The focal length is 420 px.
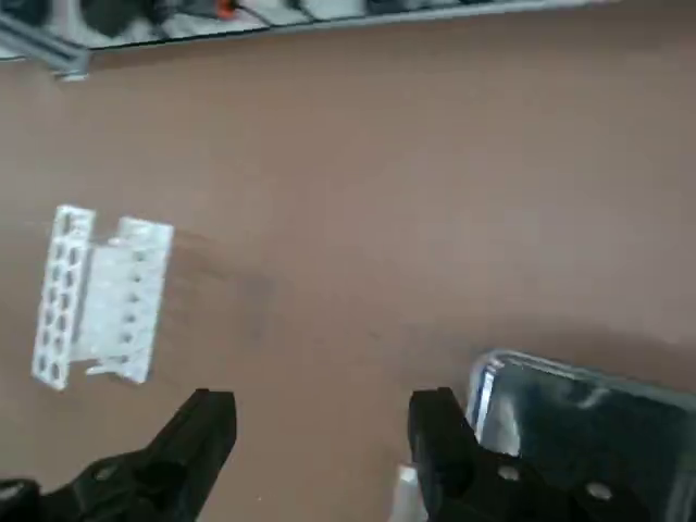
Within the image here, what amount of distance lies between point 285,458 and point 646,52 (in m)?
0.502

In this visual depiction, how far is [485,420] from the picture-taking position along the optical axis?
36.3 centimetres

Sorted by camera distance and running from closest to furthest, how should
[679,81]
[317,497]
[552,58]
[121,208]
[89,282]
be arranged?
[679,81]
[552,58]
[317,497]
[89,282]
[121,208]

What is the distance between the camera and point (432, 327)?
392 mm

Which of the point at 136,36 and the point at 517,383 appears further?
the point at 136,36

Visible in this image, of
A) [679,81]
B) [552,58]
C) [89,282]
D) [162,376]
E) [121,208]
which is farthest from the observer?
[121,208]

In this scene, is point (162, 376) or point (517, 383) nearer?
point (517, 383)

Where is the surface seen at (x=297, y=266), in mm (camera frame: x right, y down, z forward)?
(-60, 2, 468)

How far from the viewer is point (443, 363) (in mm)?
385

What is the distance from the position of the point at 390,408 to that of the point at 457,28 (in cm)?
36.8

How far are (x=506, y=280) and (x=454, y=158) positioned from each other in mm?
122

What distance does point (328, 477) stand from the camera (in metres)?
0.433

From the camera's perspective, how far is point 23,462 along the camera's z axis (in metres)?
0.715

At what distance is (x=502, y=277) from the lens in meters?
0.364

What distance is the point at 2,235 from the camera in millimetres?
796

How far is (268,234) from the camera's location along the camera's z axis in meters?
0.490

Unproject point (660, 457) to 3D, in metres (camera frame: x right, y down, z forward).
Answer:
(0.226, 0.140, 0.305)

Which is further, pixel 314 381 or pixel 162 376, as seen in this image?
pixel 162 376

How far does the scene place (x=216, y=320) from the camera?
52.0cm

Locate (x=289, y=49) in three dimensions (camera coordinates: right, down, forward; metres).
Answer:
(-0.072, -0.254, 0.491)

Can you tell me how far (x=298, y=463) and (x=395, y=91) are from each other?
0.404 metres

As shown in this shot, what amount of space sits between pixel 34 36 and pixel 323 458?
752mm

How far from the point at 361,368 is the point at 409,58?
0.314 meters
